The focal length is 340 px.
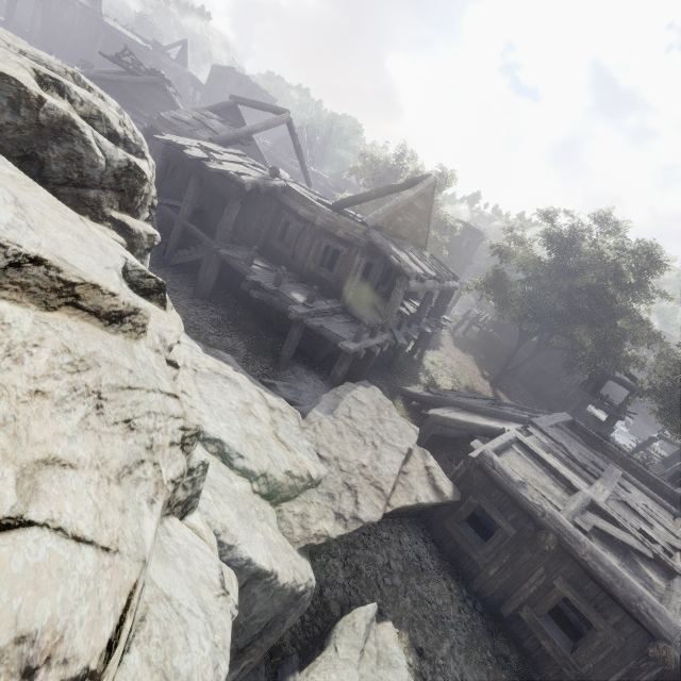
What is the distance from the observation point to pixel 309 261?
46.5 feet

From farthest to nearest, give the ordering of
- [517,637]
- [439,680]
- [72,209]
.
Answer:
[517,637] → [439,680] → [72,209]

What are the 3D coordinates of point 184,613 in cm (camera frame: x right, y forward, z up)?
(-86, 187, -150)

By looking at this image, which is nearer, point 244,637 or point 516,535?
point 244,637

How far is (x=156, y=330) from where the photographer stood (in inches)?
134

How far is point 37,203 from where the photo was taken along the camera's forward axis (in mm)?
2918

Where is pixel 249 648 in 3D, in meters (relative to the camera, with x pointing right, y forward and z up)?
(-1.22, 4.55, -4.12)

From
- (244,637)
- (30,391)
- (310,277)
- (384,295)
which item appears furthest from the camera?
(384,295)

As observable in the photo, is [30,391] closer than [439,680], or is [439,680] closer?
[30,391]

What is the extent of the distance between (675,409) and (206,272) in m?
23.4

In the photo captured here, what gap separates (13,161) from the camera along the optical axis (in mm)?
4121

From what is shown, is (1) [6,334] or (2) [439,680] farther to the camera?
(2) [439,680]

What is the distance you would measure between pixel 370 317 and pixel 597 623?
10797 millimetres

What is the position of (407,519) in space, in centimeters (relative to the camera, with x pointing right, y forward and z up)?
(186, 955, -503)

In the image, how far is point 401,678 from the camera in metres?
5.55

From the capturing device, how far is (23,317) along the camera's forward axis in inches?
73.9

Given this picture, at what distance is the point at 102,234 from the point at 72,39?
174ft

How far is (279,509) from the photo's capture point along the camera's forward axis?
236 inches

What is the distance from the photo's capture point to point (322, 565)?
7.21m

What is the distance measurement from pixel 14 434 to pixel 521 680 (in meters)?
10.4

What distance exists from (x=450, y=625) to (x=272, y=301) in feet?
33.7

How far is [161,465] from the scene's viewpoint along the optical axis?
2250mm

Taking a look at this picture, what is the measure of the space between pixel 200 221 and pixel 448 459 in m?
15.7
